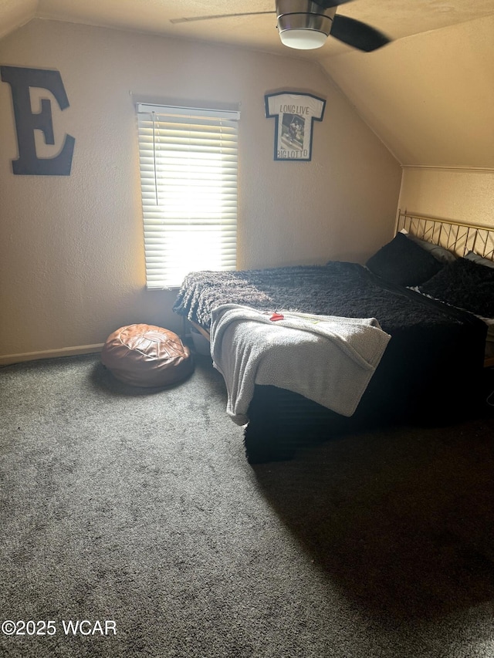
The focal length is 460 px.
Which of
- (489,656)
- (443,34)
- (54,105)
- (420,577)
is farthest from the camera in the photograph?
(54,105)

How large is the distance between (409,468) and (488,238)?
1.95 meters

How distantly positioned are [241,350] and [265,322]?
0.22 metres

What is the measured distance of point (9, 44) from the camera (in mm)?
2930

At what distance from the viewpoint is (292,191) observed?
3969 millimetres

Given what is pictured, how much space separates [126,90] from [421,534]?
330 cm

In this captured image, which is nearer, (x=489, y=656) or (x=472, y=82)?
(x=489, y=656)

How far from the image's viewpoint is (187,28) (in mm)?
3053

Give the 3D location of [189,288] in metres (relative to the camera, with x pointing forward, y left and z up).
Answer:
(3.47, 0.43, 0.31)

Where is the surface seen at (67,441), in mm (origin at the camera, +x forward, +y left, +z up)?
(2594, 1005, -631)

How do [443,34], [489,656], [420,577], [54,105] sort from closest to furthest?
[489,656] → [420,577] → [443,34] → [54,105]

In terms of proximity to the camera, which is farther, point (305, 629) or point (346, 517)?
point (346, 517)

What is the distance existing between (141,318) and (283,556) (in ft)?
7.93

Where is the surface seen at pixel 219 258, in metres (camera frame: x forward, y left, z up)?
(3.91, 0.23, 0.60)

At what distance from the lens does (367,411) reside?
8.70 feet

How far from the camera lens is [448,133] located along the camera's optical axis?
3.37 m

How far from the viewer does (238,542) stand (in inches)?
76.5

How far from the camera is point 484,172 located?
3.40 meters

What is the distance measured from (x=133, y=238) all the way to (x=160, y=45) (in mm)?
1368

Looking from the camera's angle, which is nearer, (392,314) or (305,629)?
(305,629)

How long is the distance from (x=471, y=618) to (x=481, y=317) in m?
1.91

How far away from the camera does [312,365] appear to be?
232 centimetres

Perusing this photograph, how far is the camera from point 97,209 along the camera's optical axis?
11.3 feet
